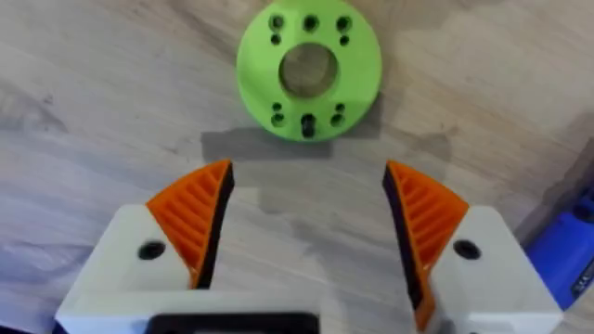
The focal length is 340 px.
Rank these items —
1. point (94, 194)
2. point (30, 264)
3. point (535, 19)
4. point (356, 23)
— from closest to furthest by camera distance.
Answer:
point (356, 23) < point (535, 19) < point (94, 194) < point (30, 264)

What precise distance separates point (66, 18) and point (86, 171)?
4.17 inches

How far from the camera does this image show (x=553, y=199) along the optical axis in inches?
10.89

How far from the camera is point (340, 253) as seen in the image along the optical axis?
291 millimetres

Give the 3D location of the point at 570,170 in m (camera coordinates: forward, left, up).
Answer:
(0.266, -0.211, -0.006)

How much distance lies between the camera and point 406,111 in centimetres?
24.1

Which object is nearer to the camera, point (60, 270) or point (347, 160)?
point (347, 160)

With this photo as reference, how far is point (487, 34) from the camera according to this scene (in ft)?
0.72

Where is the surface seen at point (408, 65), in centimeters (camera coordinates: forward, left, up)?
(22.7, -7.2, 6.5)

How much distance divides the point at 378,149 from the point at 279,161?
7.4 centimetres

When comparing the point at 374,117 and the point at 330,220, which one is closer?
the point at 374,117

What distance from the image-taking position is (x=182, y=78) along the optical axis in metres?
0.23

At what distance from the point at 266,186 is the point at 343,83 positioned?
100 millimetres

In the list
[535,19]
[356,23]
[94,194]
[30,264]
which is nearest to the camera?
[356,23]

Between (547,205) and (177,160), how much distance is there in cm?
29.7

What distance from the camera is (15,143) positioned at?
24.1 cm

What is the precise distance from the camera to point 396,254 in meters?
0.29

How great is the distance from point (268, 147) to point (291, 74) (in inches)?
2.18

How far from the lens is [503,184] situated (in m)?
0.27

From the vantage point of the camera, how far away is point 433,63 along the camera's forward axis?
0.23 meters

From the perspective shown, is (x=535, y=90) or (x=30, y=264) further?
(x=30, y=264)

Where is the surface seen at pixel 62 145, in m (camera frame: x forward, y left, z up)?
(0.242, 0.170, 0.012)
